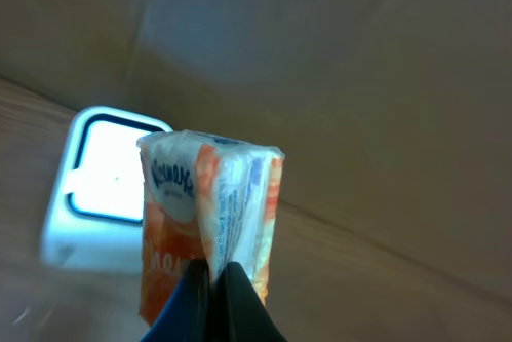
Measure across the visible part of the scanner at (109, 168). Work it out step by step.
Real size ~ 14.3 cm
Edge pixels: (87, 270), (122, 109)
Size in the image = sqrt((122 - 87)**2 + (270 - 109)**2) = 165 px
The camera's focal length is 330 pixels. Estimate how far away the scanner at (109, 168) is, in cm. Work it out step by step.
Depth = focal length * real size / size in the image = 330 * 14.3 / 165 = 28.6 cm
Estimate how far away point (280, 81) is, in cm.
28.5
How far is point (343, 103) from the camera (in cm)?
28.7
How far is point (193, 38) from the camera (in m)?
0.27
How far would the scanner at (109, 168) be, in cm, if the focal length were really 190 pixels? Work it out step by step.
Depth = focal length * real size / size in the image = 190 * 14.3 / 165 = 16.5 cm
